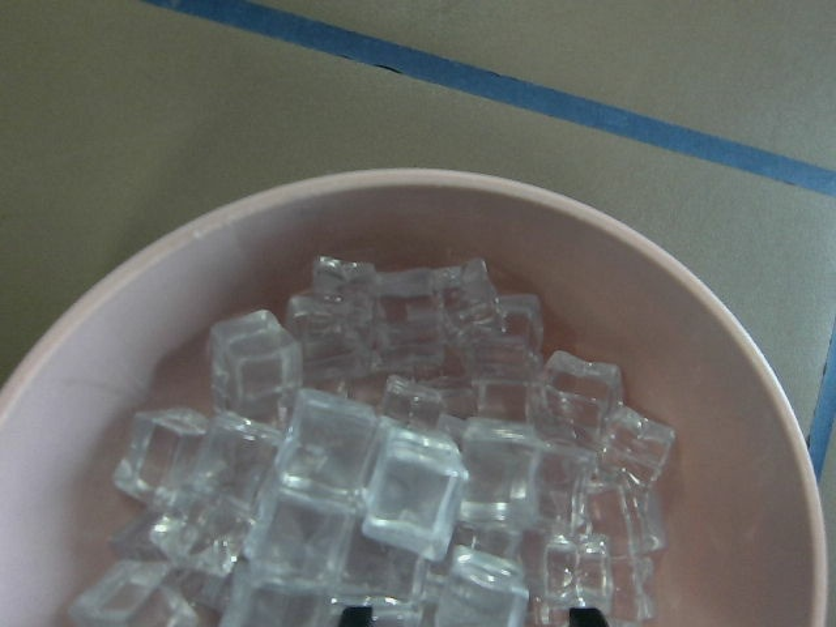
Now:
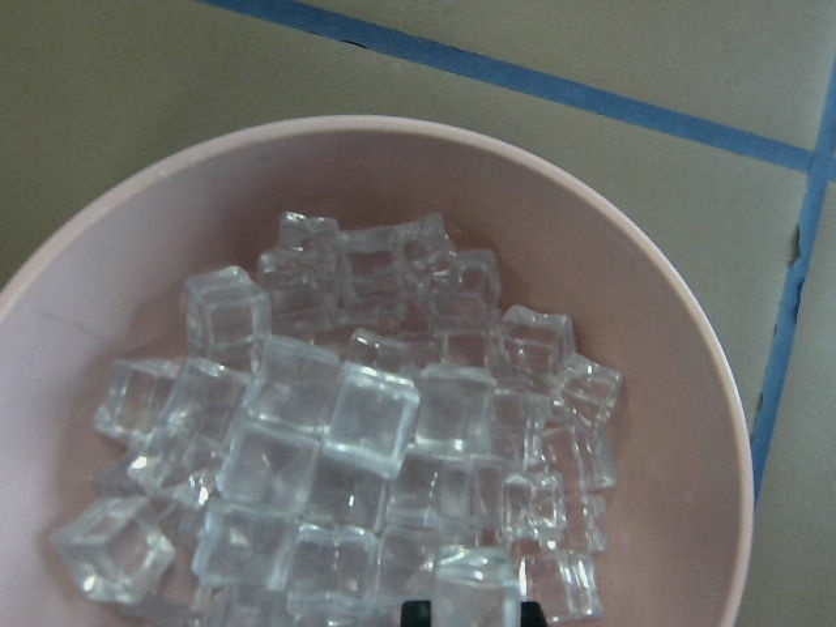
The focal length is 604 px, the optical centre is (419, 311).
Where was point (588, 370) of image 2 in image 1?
[638, 425]
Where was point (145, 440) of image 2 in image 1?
[169, 499]
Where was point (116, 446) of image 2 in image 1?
[137, 503]
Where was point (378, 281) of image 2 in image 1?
[415, 328]
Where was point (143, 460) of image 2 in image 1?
[166, 522]
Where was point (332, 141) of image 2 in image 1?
[378, 194]
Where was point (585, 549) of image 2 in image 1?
[633, 617]
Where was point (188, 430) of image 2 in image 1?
[214, 491]
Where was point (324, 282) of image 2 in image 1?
[358, 331]
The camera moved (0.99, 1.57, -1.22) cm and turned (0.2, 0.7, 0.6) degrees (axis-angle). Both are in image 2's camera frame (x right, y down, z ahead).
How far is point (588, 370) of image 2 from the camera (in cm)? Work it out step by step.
Match in image 1: (638, 425)
Lens distortion: small
Without the rotation = (638, 425) rotated by (-0.2, -0.7, -0.6) degrees = (631, 424)
Disparity in y = 424 − 370 = 54 px
Pixels from centre = 424 − 311 = 113 px
Depth = (focal length × move down − pixels from centre × move ahead) ÷ disparity = (604 × 1.57 − 113 × (-1.22)) ÷ 54 = (948.28 − (-137.86)) ÷ 54 = 1086.14 ÷ 54 = 20.1 cm
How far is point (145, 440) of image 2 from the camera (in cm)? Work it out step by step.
Match in image 1: (169, 499)
Lens distortion: small
Without the rotation = (169, 499) rotated by (-0.2, -0.7, -0.6) degrees = (162, 505)
Disparity in y = 505 − 440 = 65 px
Pixels from centre = 505 − 311 = 194 px
Depth = (focal length × move down − pixels from centre × move ahead) ÷ disparity = (604 × 1.57 − 194 × (-1.22)) ÷ 65 = (948.28 − (-236.68)) ÷ 65 = 1184.96 ÷ 65 = 18.2 cm
